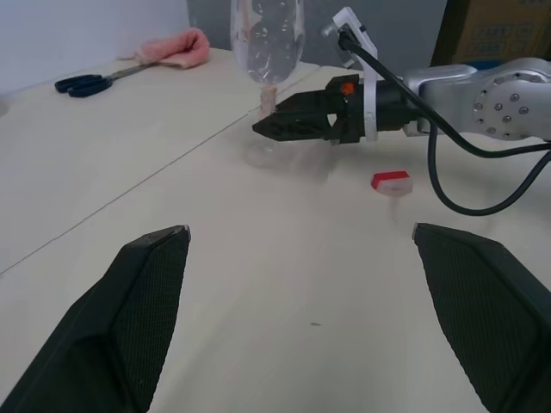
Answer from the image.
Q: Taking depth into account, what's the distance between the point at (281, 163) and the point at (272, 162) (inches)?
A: 0.4 in
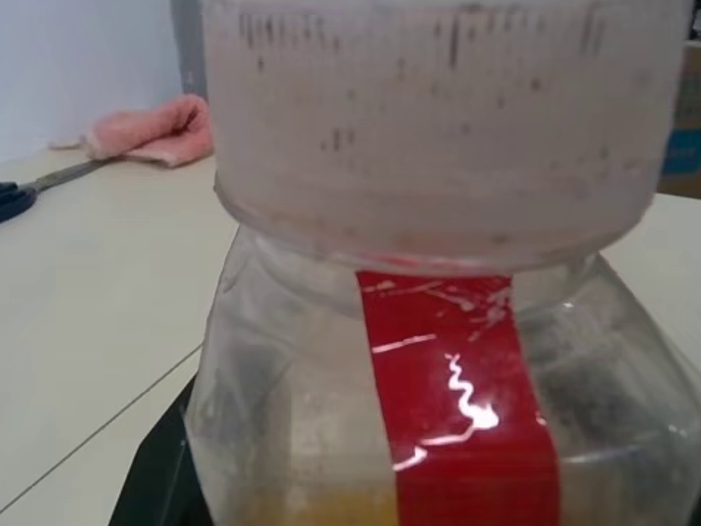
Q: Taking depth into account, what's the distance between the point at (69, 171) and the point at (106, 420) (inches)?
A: 14.5 in
